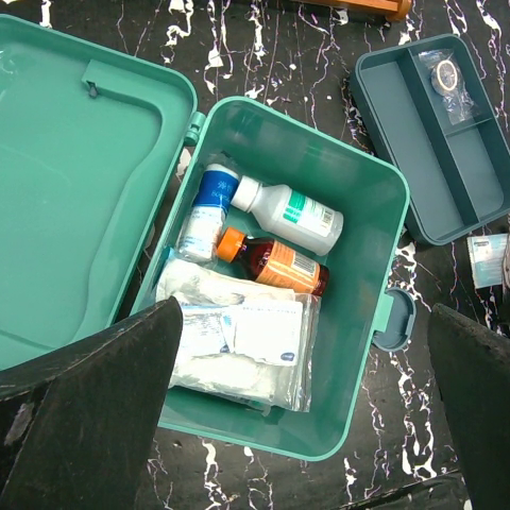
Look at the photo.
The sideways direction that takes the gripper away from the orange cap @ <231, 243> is right.
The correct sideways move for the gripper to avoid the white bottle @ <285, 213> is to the right.
